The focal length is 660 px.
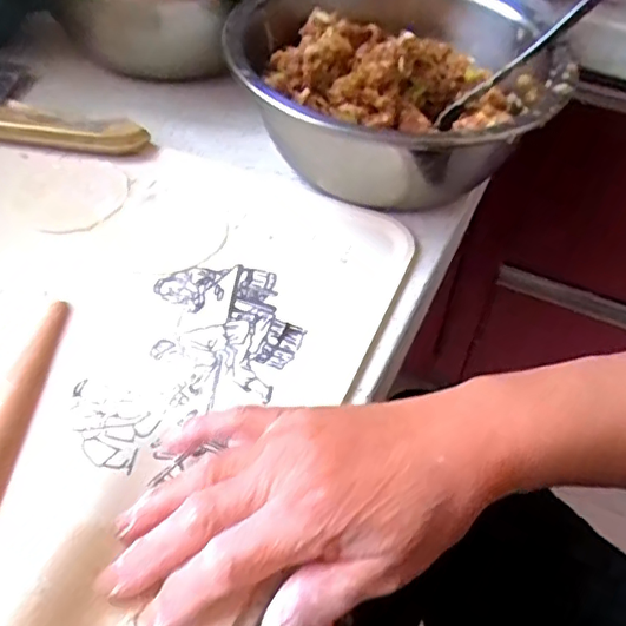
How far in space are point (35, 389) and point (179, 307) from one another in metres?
0.115

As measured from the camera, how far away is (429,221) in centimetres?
43.2

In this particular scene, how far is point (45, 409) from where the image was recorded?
0.327 meters

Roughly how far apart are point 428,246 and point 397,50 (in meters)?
0.135

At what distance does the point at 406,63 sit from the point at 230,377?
249 mm

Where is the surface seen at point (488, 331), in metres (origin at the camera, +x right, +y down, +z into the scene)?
(0.286, 0.031, 1.068)

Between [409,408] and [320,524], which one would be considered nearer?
[320,524]

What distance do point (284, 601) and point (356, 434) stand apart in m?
0.067

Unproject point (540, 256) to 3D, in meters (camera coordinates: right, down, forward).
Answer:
(0.337, -0.084, 0.973)

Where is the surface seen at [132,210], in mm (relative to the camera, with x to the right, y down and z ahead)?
(-114, -65, 424)

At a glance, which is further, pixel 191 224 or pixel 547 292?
pixel 547 292

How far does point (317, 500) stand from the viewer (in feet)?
0.794

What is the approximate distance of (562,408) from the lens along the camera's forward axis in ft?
0.899

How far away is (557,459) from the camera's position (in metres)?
0.272

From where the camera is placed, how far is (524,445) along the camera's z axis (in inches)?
10.53

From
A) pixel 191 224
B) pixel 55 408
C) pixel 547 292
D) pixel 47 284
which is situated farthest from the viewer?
pixel 547 292

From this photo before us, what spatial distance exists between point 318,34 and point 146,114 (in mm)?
141

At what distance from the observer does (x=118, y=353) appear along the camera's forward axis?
352 millimetres

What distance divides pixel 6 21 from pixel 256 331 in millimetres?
375

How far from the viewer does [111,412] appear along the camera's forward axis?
0.329 m

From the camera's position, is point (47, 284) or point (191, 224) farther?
point (191, 224)

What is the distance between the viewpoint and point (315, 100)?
0.437 meters

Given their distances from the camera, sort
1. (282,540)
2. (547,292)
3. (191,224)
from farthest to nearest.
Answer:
(547,292) → (191,224) → (282,540)
